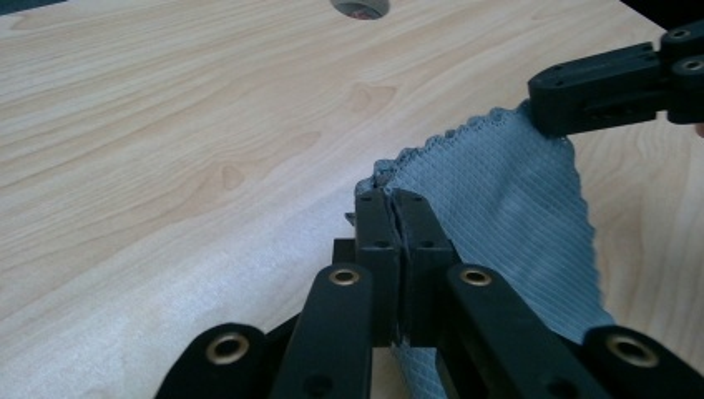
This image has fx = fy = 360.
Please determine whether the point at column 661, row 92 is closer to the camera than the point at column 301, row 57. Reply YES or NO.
YES
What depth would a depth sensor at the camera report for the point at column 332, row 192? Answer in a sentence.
The point at column 332, row 192 is at a depth of 198 mm.
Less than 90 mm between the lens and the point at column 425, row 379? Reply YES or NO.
NO
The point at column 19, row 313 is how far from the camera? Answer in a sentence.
Seen from the camera, the point at column 19, row 313 lies at a depth of 146 mm.
